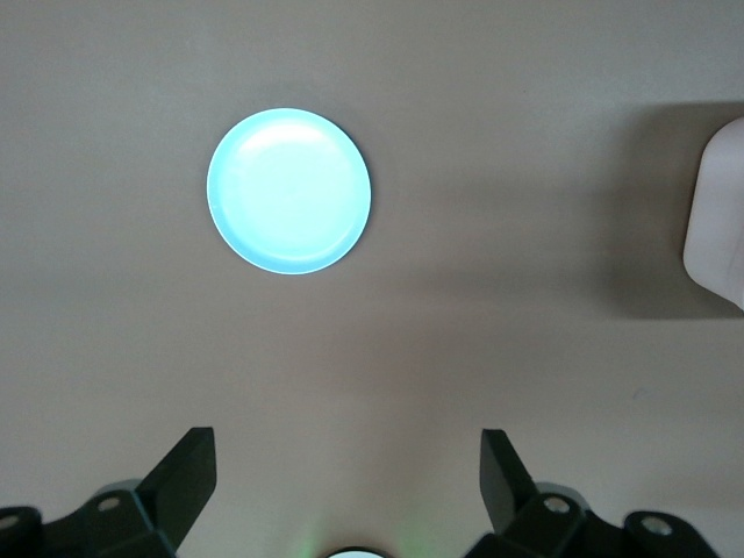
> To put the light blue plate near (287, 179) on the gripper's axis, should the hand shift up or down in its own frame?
Up.
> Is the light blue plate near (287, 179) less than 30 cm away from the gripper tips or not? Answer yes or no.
No.
